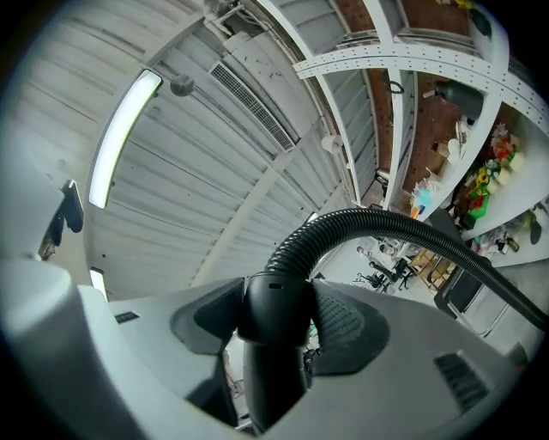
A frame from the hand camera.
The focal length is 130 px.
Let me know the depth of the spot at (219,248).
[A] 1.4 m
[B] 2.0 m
B
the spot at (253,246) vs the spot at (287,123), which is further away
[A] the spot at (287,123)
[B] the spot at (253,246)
B
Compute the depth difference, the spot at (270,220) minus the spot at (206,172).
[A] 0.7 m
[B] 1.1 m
B
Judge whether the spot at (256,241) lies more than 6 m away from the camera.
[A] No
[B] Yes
A
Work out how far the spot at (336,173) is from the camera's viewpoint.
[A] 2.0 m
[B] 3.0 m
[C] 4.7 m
B
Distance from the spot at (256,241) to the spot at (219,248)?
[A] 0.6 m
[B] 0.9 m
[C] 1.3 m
B
